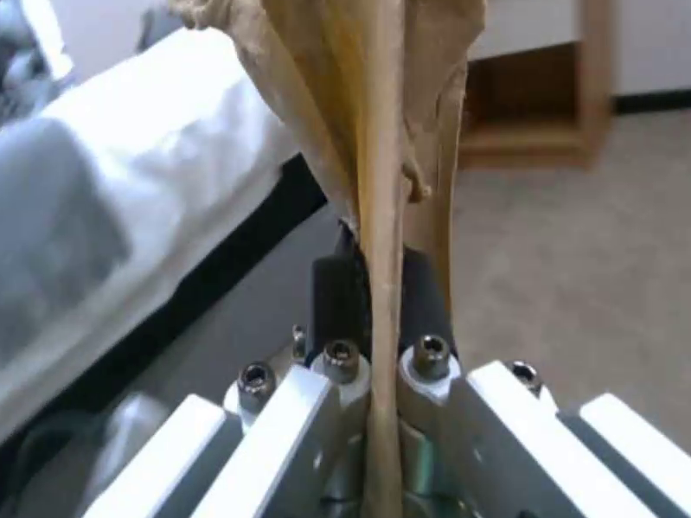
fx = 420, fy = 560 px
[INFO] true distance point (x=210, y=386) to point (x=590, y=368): 74 cm.
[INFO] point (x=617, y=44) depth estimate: 133 cm.
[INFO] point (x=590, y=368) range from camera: 75 cm.
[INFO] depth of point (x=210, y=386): 91 cm.
